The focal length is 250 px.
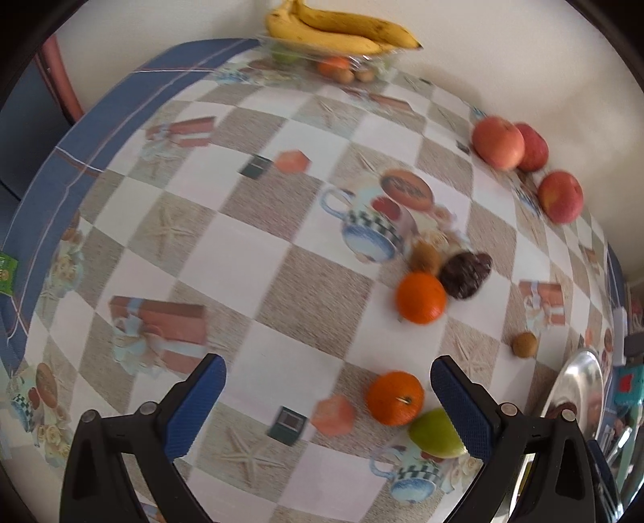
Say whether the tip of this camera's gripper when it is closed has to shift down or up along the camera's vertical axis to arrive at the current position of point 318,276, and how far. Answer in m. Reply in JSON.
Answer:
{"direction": "up", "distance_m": 0.039}

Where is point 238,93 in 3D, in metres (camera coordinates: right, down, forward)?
(-0.103, -0.223, 0.214)

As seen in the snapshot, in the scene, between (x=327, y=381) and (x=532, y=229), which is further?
(x=532, y=229)

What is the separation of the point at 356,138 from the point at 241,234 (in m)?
0.142

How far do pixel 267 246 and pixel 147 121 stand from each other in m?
0.245

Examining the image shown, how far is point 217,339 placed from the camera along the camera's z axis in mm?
149

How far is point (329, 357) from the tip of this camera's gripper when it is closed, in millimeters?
28

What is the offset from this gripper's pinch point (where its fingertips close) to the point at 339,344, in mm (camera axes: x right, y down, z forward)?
(9, 6, 28)

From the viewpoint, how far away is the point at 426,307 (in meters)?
0.146

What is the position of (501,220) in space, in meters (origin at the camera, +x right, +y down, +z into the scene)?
(0.181, -0.064, 0.203)

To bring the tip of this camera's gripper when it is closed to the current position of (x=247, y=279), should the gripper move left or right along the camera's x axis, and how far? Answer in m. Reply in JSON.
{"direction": "left", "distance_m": 0.053}

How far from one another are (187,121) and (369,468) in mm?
359

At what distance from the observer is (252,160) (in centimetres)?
18.7

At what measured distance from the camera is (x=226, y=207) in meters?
0.174

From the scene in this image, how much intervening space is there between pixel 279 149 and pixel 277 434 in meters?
0.223

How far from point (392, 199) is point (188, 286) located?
0.566 feet

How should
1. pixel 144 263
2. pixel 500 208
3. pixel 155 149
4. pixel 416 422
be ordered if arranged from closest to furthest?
1. pixel 416 422
2. pixel 144 263
3. pixel 155 149
4. pixel 500 208

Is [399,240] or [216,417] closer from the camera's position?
[216,417]

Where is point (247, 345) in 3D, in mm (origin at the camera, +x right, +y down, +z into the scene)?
(-51, 40, 150)

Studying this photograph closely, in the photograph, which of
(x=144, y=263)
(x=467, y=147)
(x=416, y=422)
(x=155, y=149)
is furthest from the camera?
(x=467, y=147)

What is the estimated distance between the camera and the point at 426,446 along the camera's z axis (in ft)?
0.411

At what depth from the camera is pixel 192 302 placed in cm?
15.2

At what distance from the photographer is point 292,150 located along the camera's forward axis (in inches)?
7.65

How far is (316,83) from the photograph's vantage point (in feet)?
0.769

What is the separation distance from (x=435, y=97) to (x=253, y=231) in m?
0.337

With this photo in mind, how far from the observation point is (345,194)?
0.619 ft

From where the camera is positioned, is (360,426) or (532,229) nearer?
(360,426)
